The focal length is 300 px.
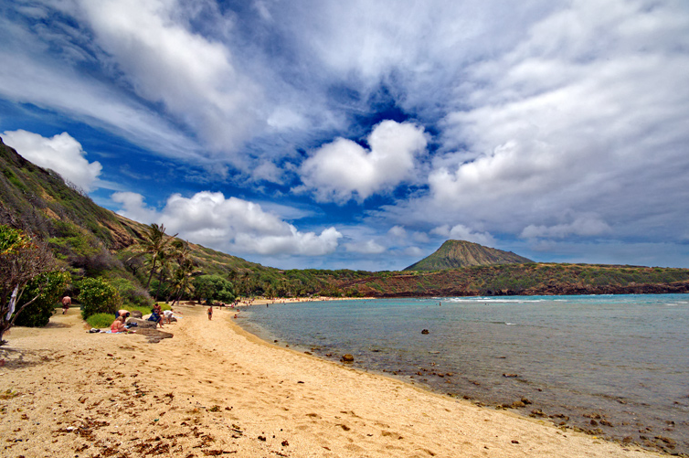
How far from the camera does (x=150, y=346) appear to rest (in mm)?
15142

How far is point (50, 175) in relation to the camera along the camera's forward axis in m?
58.1

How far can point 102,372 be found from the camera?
29.0 feet

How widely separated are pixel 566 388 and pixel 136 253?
57.6 m

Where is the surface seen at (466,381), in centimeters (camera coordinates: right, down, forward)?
(540, 677, 1311)

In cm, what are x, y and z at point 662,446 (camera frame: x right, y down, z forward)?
(815, 559, 748)

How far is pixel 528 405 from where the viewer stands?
33.8 ft

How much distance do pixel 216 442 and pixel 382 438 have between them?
3505 mm

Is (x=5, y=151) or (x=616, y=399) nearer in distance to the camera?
(x=616, y=399)

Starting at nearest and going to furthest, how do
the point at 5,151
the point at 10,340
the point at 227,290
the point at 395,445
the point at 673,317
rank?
1. the point at 395,445
2. the point at 10,340
3. the point at 673,317
4. the point at 5,151
5. the point at 227,290

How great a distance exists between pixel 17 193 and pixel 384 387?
1706 inches

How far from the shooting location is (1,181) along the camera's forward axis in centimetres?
3001

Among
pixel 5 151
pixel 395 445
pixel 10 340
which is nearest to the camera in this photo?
pixel 395 445

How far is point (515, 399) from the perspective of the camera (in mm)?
10957

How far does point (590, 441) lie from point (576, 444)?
2.28 ft

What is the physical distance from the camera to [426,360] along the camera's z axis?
679 inches

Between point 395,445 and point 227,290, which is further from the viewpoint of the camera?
point 227,290

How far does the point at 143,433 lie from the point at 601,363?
66.0 feet

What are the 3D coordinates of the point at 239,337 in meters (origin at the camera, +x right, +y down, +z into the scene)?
(-8.39, 8.83, 24.36)

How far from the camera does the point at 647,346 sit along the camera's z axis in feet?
63.9

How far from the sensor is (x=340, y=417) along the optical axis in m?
7.85

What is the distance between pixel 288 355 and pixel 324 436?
12.5 metres

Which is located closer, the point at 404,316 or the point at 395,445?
the point at 395,445
